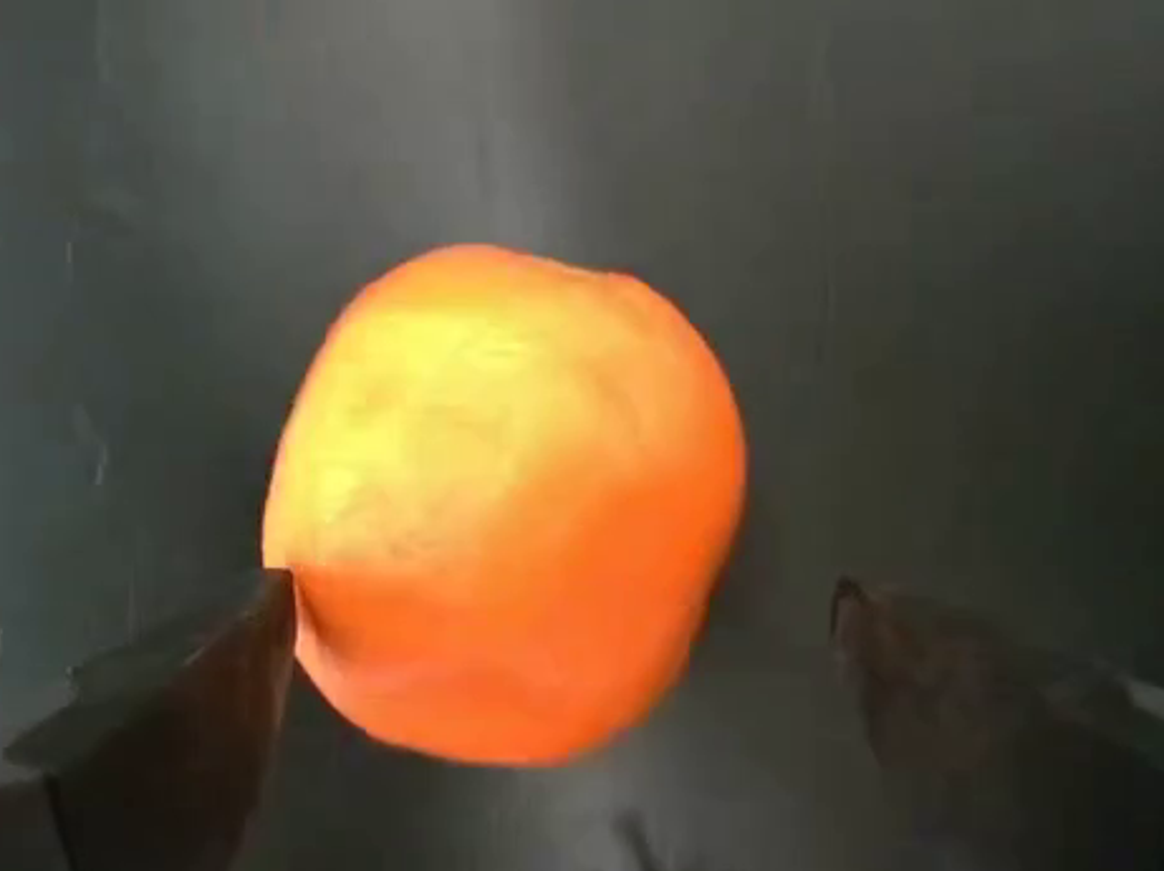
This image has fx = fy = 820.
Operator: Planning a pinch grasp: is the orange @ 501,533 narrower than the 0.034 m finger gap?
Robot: No
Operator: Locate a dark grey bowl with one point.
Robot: Not in this picture
